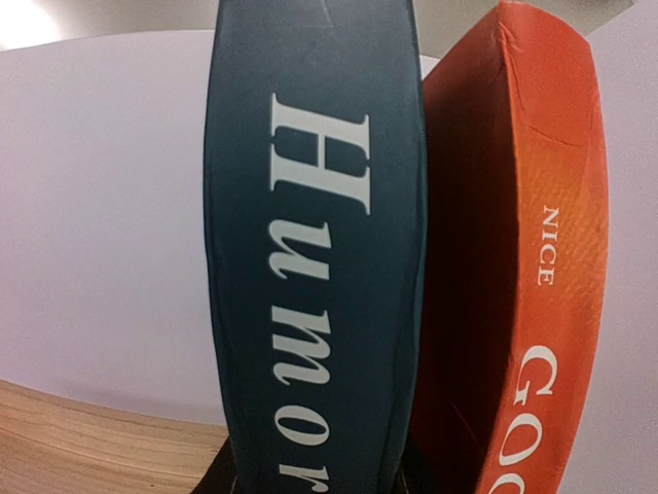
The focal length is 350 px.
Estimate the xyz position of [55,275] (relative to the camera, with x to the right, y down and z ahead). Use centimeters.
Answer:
(-35.2, 3.6, 37.4)

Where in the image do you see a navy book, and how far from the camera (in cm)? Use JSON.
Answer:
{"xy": [308, 257], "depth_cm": 5.6}

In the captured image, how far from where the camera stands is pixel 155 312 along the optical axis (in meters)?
0.391

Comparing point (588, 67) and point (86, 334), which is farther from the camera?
point (86, 334)

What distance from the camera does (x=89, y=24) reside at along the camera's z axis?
41.5 centimetres

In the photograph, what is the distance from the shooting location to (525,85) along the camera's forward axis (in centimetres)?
7.0

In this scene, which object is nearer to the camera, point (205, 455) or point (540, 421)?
point (540, 421)

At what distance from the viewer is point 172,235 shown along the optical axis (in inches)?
15.63

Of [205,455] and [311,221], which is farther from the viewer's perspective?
[205,455]

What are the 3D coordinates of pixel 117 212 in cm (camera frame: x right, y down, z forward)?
(-25.4, -4.4, 38.8)

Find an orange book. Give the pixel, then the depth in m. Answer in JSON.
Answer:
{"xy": [524, 288], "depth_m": 0.072}

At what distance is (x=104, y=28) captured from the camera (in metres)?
0.420

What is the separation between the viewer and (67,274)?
0.377m

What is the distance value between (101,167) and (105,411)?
30.2 cm

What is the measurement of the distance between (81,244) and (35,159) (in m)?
0.153

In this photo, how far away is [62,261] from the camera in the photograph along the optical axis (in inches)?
14.81

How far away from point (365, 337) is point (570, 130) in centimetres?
7.3

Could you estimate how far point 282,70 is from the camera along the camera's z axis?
53 mm

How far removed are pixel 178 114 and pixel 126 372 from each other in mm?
333
